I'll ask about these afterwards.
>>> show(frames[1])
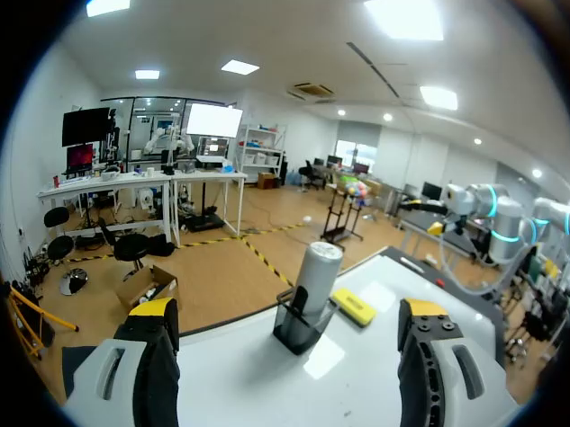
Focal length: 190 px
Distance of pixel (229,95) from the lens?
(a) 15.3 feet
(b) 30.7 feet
(a)
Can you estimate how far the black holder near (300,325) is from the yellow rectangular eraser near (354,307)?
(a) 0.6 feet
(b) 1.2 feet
(a)
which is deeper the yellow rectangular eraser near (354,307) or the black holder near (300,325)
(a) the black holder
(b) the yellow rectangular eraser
(b)
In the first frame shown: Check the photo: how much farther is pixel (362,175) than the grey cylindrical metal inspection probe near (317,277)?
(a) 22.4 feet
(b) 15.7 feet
(b)
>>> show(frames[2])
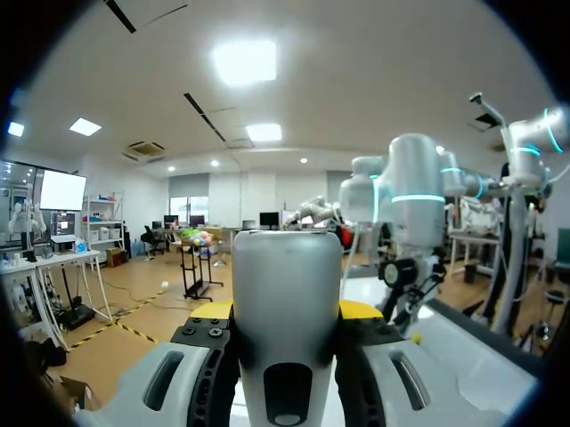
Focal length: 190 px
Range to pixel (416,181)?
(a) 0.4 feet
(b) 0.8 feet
(b)
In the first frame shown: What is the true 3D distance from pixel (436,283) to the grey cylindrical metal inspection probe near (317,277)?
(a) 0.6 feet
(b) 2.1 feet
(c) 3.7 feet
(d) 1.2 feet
(b)
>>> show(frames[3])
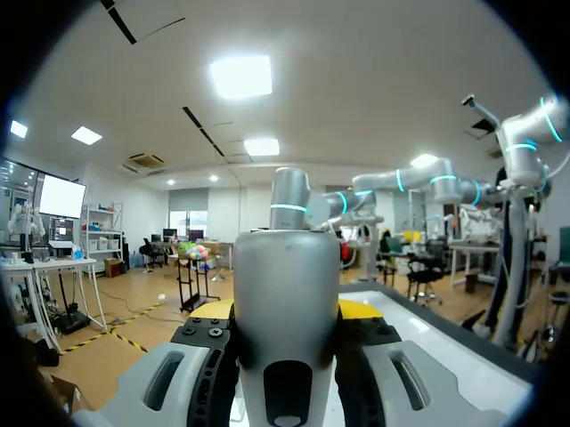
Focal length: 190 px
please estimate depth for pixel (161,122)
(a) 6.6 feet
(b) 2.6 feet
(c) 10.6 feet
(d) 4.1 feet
(a)
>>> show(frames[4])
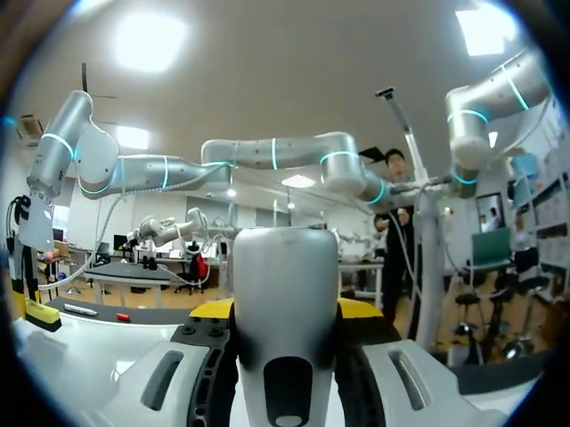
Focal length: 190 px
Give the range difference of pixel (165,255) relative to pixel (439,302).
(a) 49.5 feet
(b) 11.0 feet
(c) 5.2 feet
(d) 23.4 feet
(b)
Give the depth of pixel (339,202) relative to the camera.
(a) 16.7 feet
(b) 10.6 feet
(a)
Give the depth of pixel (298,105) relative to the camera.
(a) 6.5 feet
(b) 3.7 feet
(a)
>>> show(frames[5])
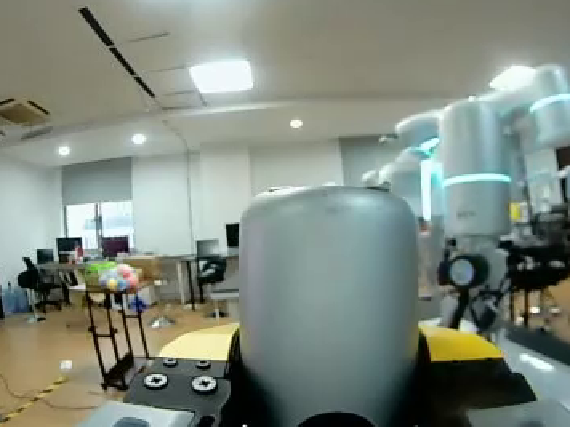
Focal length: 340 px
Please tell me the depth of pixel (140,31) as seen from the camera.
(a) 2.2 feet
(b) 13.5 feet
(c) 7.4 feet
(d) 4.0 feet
(c)
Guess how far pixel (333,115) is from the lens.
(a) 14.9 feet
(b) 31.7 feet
(a)
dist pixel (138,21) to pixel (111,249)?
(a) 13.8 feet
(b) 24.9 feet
(a)
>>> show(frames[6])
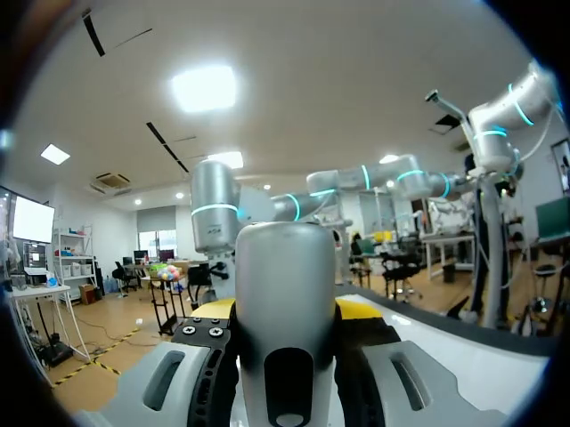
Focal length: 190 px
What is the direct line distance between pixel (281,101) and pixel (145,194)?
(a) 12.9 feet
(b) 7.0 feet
(a)
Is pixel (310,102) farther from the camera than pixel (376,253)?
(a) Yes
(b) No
(b)
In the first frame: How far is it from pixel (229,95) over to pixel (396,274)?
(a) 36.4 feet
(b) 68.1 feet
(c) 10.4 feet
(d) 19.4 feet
(d)
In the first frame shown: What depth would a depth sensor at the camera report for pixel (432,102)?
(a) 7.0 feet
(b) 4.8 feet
(a)
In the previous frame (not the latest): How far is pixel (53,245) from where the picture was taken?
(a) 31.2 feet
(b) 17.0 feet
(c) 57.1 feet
(b)
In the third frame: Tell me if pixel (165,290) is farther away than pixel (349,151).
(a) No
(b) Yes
(a)
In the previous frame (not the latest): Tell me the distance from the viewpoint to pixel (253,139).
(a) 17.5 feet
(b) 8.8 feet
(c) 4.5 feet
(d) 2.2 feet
(a)
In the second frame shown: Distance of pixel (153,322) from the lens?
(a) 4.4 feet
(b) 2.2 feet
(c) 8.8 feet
(a)
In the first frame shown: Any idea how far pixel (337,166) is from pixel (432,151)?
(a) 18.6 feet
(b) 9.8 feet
(b)
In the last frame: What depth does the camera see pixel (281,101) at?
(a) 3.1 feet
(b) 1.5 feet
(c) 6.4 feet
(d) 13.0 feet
(c)
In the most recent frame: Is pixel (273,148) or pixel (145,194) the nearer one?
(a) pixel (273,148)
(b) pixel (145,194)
(a)
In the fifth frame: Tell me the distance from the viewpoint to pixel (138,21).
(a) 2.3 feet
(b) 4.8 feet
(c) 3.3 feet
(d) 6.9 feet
(d)
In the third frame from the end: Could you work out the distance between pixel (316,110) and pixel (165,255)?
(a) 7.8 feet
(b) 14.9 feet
(b)
